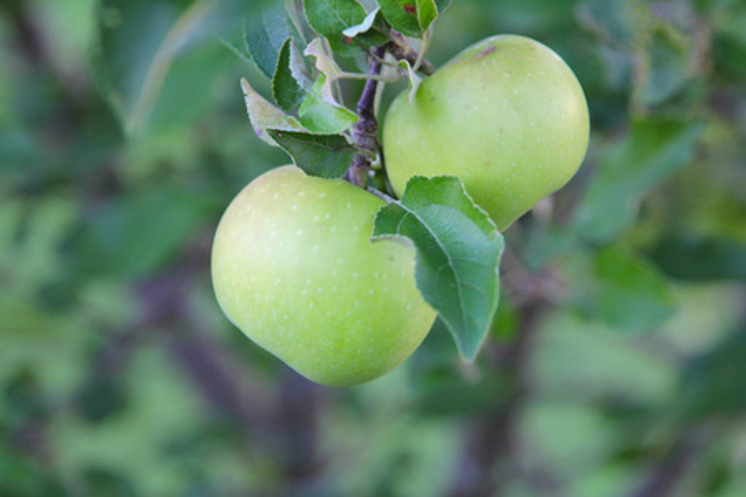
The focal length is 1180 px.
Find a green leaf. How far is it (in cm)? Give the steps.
Location: (450, 254)
Edge pixels: (416, 176), (483, 340)
Size in pixels = √((483 - 416)² + (340 - 176)²) = 177 px
Physical size ≈ 5.0 cm
Depth = focal length × physical size / size in pixels = 1180 × 5.0 / 177 = 33.3 cm
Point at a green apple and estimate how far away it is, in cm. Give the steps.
Location: (317, 279)
Edge pixels: (237, 196), (400, 361)
Size in pixels = √((400 - 237)² + (361 - 196)²) = 232 px
Physical size ≈ 7.2 cm
Depth = focal length × physical size / size in pixels = 1180 × 7.2 / 232 = 36.6 cm
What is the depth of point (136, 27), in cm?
36.1
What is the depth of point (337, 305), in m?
0.362
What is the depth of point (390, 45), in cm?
36.2
